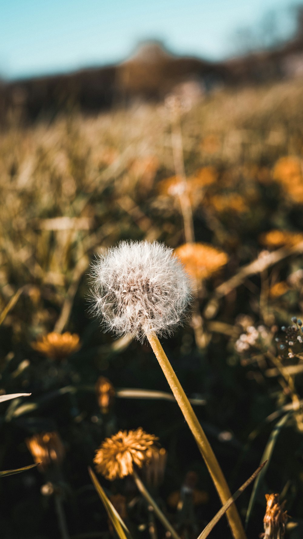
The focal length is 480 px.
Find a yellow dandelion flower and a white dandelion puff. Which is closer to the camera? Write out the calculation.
Yellow dandelion flower: pixel (124, 453), depth ≈ 22.9 cm
White dandelion puff: pixel (139, 288), depth ≈ 19.5 cm
Depths: 19.5 < 22.9
Answer: white dandelion puff
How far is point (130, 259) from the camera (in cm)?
20.0
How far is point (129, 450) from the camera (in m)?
0.228
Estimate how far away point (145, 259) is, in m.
0.200
